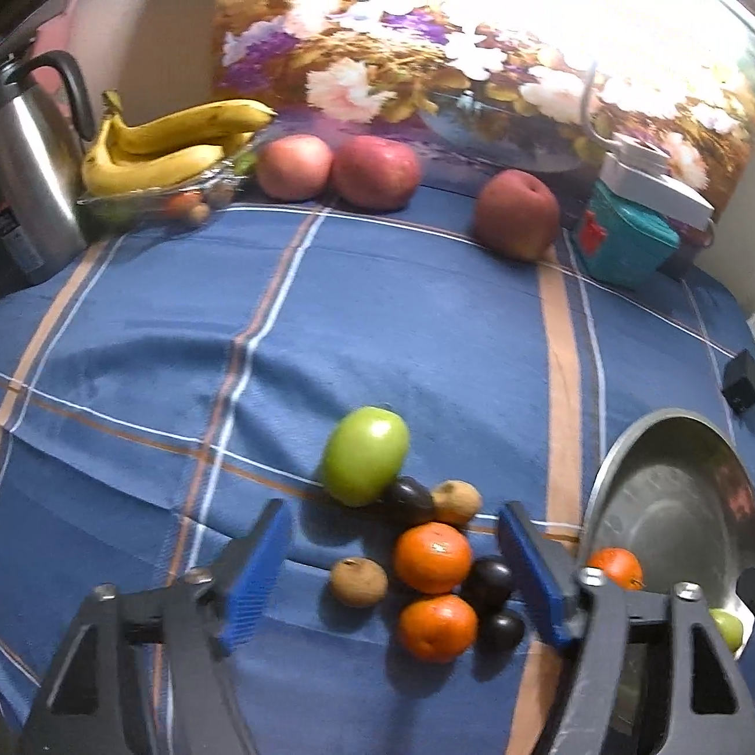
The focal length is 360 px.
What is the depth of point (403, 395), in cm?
21.2
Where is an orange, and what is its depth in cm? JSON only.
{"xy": [431, 554], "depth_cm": 15.2}
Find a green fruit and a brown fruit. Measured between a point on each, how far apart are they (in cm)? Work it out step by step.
Green fruit: at (367, 449), depth ≈ 16.5 cm
Brown fruit: at (357, 580), depth ≈ 15.2 cm
Offset across the image ≈ 6.1 cm
Depth offset = 16.5 − 15.2 = 1.3 cm
Straight-line distance = √(offset across the image² + depth offset²) = √(6.1² + 1.3²) = 6.2 cm
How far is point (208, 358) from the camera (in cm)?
20.8
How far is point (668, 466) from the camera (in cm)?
21.5
